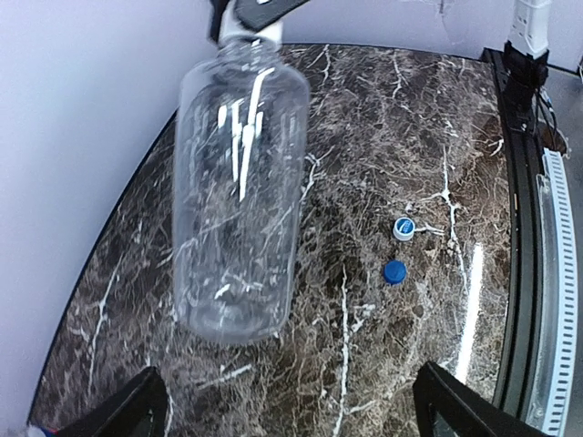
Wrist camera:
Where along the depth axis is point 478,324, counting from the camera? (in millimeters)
Its depth is about 339 millimeters.

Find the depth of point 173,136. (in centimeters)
Looks like 64.9 centimeters.

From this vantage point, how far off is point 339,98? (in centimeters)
It's 59.4 centimeters away.

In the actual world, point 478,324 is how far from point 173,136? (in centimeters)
About 67.0 centimeters.

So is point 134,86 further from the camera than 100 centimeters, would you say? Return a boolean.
False

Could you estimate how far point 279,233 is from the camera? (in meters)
Maybe 0.141 meters.

